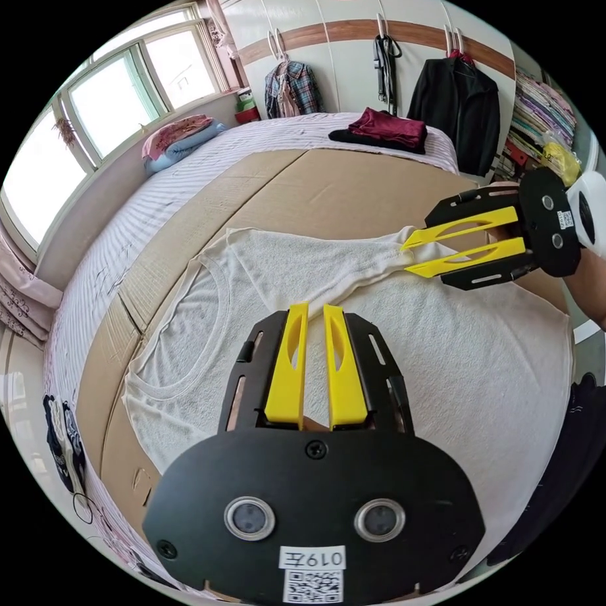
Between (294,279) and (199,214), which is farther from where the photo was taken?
(199,214)

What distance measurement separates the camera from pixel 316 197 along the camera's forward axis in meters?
0.481

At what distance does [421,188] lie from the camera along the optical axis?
427 millimetres

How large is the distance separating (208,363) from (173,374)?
103mm

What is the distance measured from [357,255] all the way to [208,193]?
73.1 centimetres

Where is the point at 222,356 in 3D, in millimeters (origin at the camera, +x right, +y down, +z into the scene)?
(-150, 98, 315)

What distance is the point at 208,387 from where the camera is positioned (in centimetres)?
29.3

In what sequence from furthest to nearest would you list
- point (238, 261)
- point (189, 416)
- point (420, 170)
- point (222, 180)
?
point (222, 180)
point (420, 170)
point (238, 261)
point (189, 416)

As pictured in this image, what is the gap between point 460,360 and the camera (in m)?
0.223

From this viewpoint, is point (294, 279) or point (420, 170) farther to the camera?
point (420, 170)

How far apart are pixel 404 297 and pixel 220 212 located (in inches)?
24.25

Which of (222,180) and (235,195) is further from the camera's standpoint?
(222,180)

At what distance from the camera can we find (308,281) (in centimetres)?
34.2

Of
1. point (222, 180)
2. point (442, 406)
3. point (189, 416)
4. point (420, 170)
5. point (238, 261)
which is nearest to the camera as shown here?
point (442, 406)

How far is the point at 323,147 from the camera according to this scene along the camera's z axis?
0.680 metres

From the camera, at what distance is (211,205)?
1.986 ft

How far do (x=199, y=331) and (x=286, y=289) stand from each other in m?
0.206

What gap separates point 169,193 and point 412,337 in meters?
1.514

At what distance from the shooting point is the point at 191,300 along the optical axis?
1.300ft

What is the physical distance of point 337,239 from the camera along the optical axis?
38.1cm

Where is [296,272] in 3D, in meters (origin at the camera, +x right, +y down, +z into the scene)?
(-0.013, -0.061, 0.360)

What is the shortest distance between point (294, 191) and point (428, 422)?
650 mm

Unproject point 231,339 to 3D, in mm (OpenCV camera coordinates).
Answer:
(-133, 66, 326)
